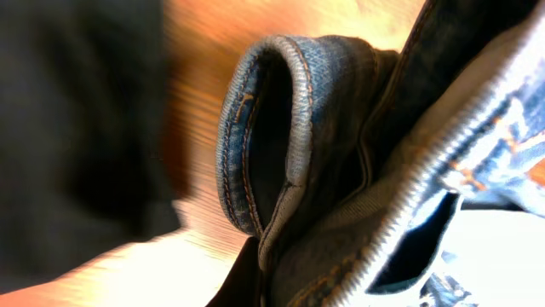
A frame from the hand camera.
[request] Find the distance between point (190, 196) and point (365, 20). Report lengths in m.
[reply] Approximately 0.216 m.
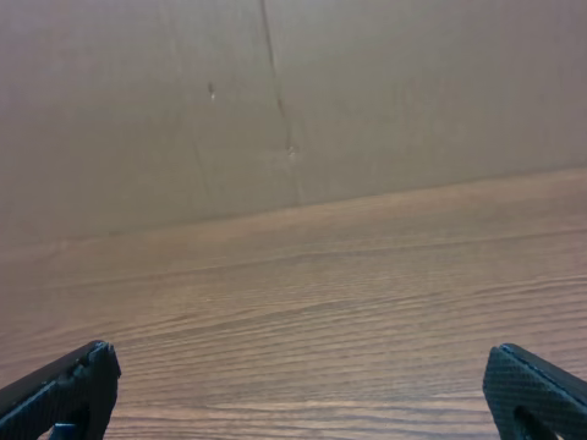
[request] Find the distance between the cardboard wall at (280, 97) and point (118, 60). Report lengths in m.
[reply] Approximately 0.249 m.
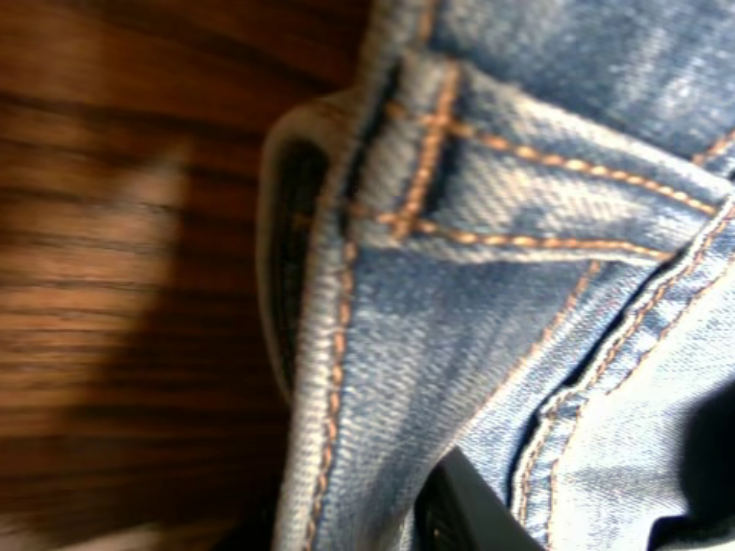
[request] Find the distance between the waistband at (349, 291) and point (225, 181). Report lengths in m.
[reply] Approximately 0.023 m.
